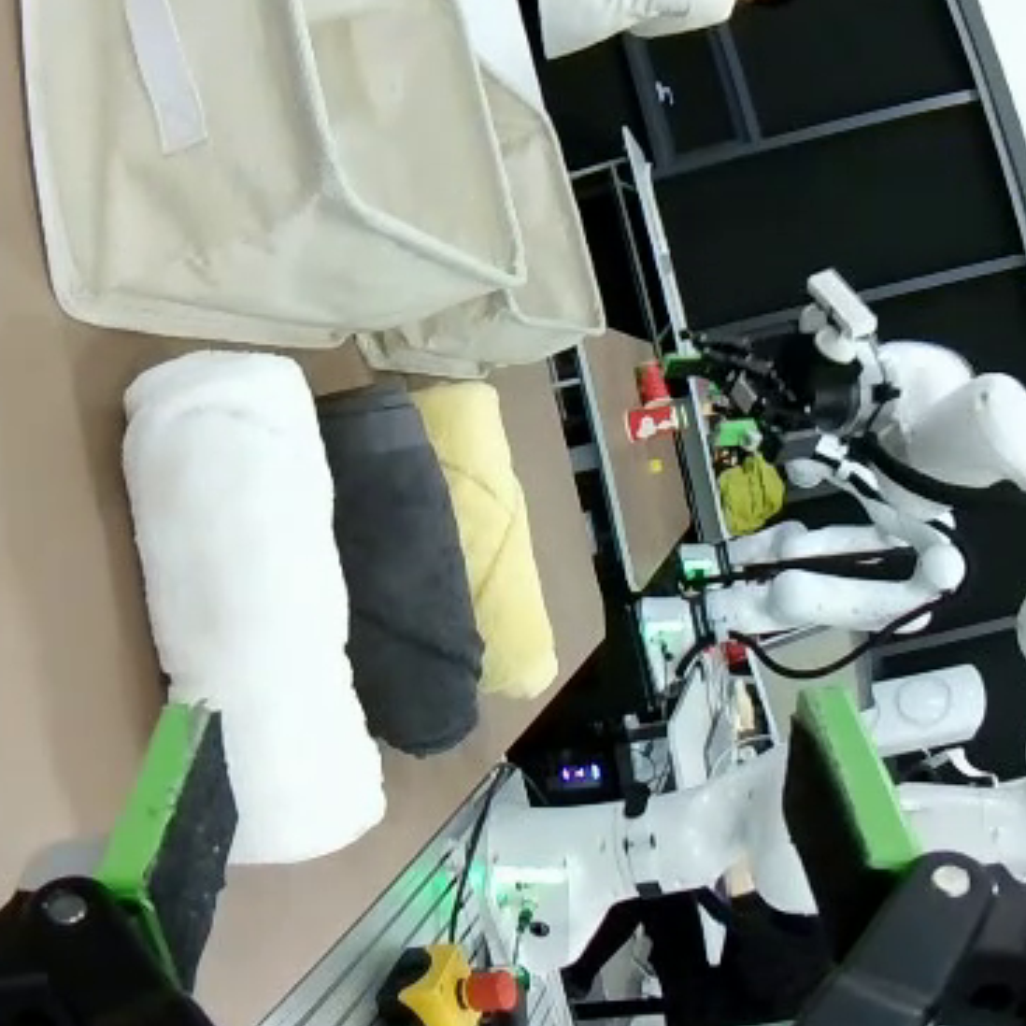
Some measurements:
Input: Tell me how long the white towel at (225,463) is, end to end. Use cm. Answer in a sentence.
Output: In real life, the white towel at (225,463) is about 21 cm long.
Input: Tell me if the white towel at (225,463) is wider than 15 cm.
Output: no
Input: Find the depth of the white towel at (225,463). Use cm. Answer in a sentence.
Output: The white towel at (225,463) is at a depth of 39 cm.
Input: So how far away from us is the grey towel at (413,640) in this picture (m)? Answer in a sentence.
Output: In this image, the depth of the grey towel at (413,640) is roughly 0.54 m.
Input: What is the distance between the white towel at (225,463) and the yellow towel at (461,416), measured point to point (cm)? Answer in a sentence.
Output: Between the white towel at (225,463) and the yellow towel at (461,416), the distance is 33 cm.
